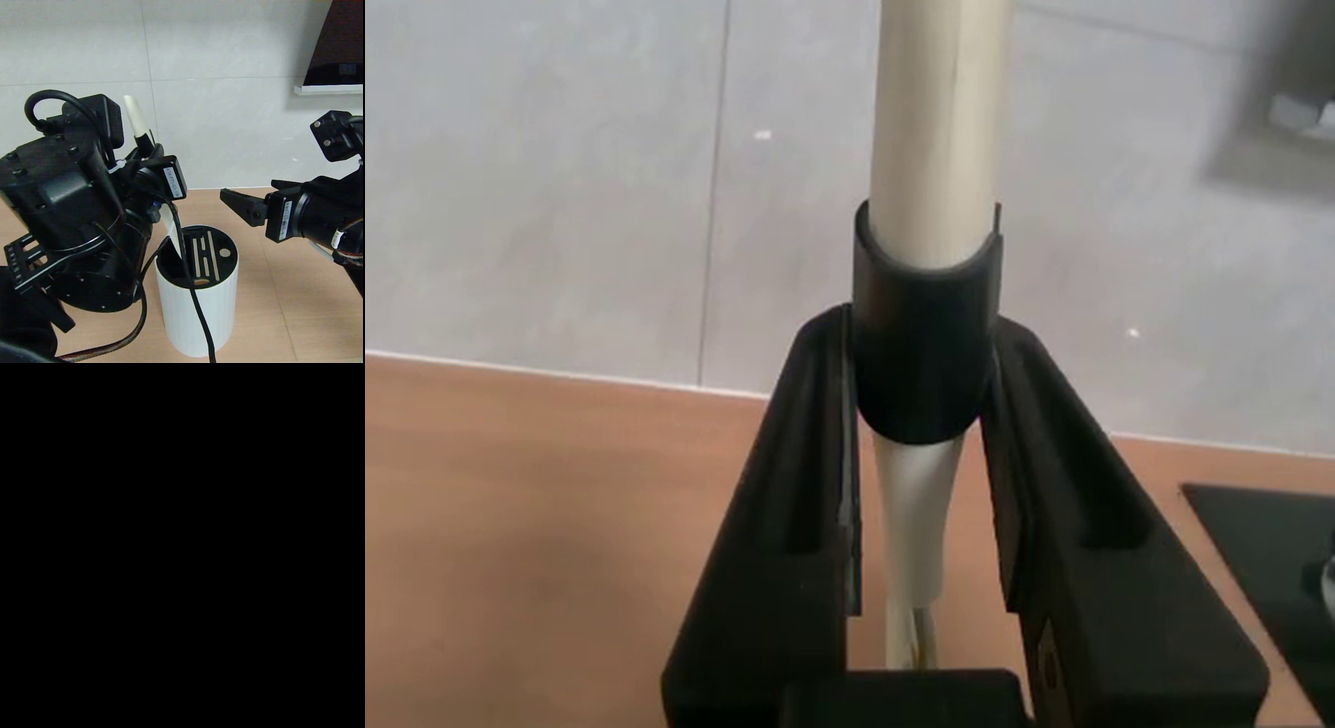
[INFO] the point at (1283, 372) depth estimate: 83.3 centimetres
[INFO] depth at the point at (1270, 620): 58.6 centimetres
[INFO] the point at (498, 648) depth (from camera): 45.5 centimetres
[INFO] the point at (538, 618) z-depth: 47.9 centimetres
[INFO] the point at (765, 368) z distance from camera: 75.3 centimetres
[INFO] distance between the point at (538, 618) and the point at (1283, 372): 82.9 centimetres
